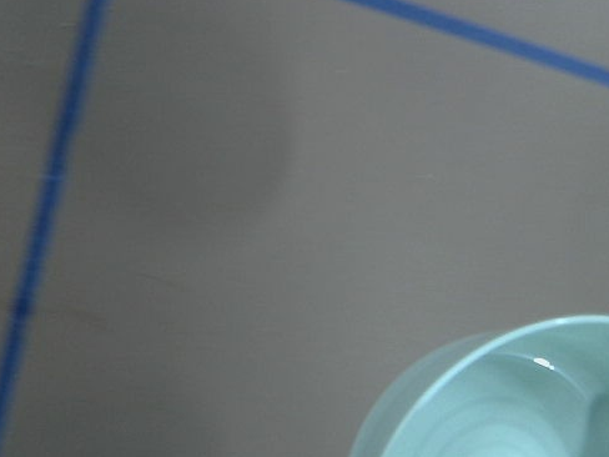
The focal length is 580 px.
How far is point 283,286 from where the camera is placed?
0.35 meters

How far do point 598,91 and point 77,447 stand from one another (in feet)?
1.26

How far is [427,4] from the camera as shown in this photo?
1.105 ft

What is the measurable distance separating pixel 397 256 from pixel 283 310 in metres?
0.08

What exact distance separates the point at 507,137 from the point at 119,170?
9.15 inches

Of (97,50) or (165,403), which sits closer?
(97,50)

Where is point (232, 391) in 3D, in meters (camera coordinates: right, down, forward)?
(-0.043, 0.098, 0.349)

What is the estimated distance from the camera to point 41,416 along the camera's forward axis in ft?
1.08

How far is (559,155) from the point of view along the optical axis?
1.205 ft

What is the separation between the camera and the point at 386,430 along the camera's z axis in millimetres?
170

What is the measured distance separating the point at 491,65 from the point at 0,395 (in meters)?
0.34

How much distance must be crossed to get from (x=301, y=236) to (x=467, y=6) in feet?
0.55

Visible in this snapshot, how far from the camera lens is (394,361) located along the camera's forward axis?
367mm

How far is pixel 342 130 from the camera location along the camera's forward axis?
339 millimetres

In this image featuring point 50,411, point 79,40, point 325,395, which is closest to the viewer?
point 79,40

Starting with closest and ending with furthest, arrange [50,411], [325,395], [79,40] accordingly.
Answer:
[79,40], [50,411], [325,395]

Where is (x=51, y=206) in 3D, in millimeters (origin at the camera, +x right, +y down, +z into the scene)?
(-137, -12, 313)

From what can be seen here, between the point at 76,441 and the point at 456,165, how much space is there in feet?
0.91

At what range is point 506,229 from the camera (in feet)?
1.21

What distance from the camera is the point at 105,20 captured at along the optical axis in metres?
0.30

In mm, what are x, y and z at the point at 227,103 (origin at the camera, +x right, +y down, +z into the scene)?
(-43, -70, 324)

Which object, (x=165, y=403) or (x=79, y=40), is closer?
(x=79, y=40)

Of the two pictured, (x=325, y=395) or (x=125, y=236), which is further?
(x=325, y=395)
